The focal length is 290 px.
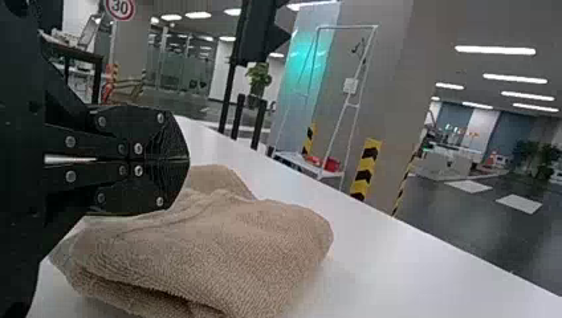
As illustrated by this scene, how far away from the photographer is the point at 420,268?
13.41 inches

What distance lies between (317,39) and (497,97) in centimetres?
723.9

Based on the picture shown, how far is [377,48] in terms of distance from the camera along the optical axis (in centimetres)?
222.9

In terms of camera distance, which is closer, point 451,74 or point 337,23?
point 337,23

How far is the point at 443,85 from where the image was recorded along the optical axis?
7509 millimetres

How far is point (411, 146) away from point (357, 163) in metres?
0.697

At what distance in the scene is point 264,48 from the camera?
2.234m

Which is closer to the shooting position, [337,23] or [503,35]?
[337,23]

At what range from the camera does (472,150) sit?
8157 millimetres

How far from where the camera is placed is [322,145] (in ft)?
8.663

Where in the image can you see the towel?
(245, 244)

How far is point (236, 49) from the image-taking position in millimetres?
2192

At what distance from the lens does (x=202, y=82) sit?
6801 millimetres

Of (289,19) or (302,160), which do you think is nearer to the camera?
(302,160)

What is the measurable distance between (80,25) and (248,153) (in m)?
9.203

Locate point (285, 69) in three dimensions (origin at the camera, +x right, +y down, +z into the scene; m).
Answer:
(0.004, -0.958, 3.124)

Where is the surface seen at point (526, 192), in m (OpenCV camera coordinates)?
(6.158, 0.894, 7.266)

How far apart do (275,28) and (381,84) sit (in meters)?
0.930
